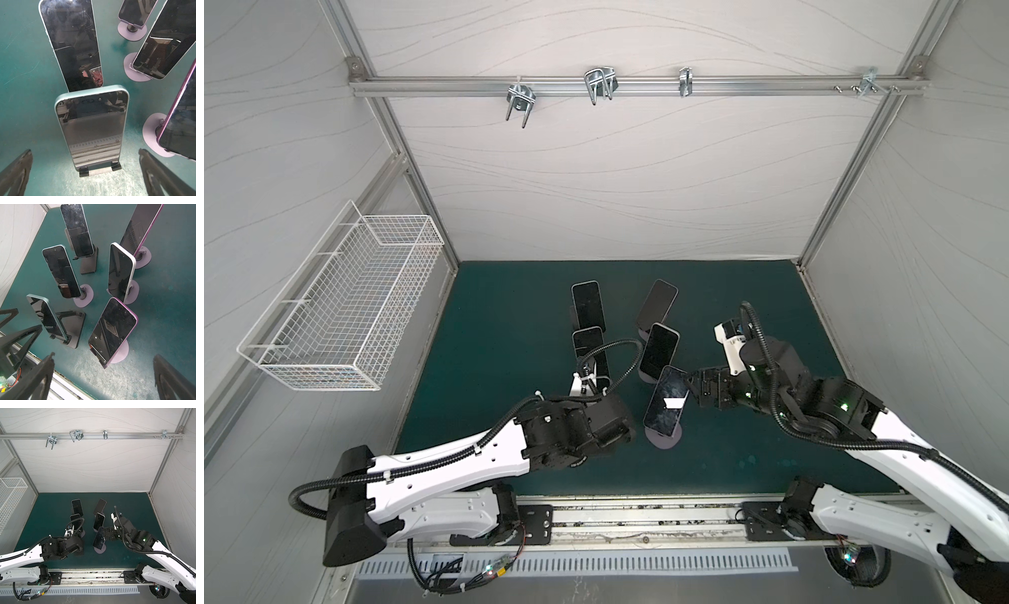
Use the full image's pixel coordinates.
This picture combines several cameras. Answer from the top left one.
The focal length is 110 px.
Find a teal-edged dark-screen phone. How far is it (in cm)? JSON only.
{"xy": [91, 129], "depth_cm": 12.2}
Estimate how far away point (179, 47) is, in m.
0.191
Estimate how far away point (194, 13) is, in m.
0.161
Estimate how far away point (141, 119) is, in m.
0.256
